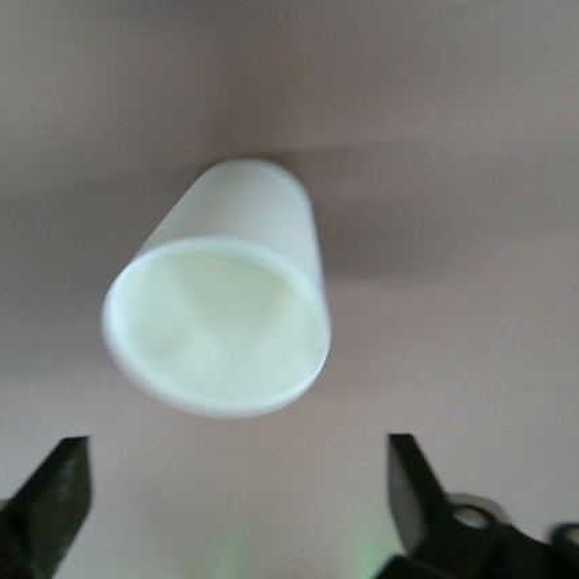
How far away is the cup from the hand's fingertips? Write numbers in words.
Four centimetres.
